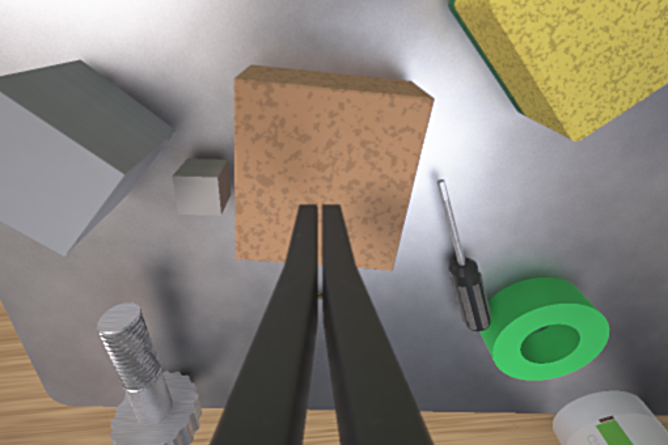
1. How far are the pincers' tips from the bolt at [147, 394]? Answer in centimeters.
That's about 16.1 centimeters.
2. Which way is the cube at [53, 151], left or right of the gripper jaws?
Pretty sure it's left.
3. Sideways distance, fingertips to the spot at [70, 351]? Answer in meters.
Estimate: 0.159 meters to the left.
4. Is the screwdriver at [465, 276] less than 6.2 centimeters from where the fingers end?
Nope
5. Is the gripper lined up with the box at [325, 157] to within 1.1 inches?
Yep
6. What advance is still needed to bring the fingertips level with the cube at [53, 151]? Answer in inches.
The cube at [53, 151] is 0.6 inches ahead.
